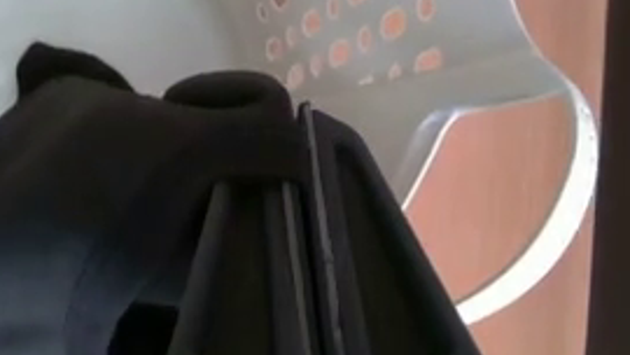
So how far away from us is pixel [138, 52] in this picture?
Approximately 62.7 centimeters

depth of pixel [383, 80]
Approximately 45.9 centimeters

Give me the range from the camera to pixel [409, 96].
Approximately 42.3 centimeters

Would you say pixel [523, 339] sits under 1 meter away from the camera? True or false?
True

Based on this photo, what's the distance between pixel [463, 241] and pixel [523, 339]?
Approximately 10.9 centimeters

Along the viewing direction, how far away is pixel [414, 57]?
Approximately 43.7 centimeters

